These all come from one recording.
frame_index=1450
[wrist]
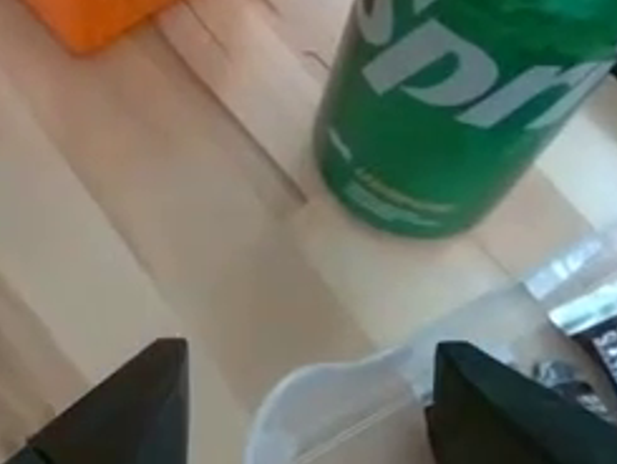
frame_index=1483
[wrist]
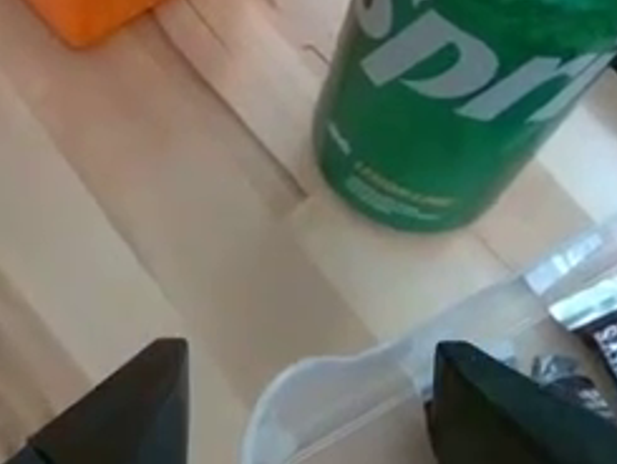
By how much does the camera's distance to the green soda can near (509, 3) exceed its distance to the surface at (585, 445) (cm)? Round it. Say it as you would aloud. nine centimetres
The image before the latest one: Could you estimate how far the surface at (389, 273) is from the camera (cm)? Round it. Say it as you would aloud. twenty-six centimetres
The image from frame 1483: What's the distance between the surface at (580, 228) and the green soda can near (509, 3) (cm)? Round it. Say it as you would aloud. thirteen centimetres
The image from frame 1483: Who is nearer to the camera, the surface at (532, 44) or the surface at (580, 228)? the surface at (532, 44)
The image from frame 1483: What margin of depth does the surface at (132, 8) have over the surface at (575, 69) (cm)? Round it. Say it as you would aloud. nine centimetres
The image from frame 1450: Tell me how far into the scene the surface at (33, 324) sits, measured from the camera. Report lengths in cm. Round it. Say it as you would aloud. twenty-three centimetres
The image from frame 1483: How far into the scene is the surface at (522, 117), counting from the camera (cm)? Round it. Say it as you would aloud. twenty centimetres
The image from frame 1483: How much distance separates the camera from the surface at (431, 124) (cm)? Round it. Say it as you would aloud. twenty centimetres
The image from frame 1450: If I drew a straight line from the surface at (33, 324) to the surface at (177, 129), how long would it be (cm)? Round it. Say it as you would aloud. eight centimetres
